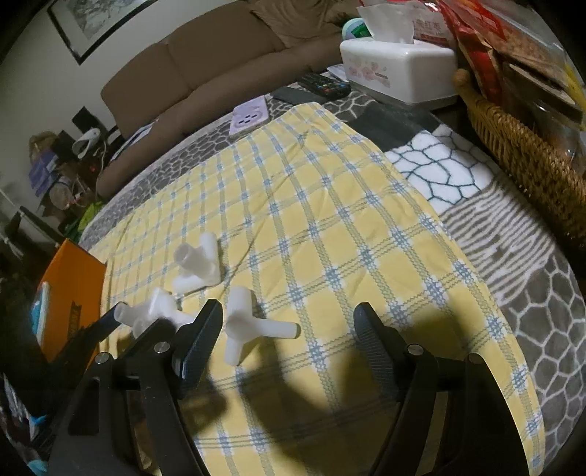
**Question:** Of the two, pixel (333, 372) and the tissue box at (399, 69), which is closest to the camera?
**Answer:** pixel (333, 372)

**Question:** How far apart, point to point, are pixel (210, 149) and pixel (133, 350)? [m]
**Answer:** 0.353

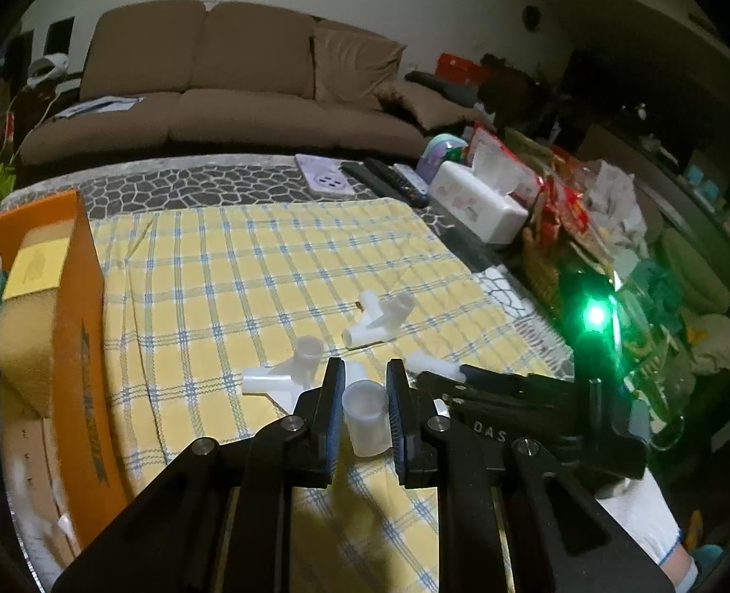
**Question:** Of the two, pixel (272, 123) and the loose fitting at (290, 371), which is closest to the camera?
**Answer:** loose fitting at (290, 371)

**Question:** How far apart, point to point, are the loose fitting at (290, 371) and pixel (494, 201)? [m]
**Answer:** 0.401

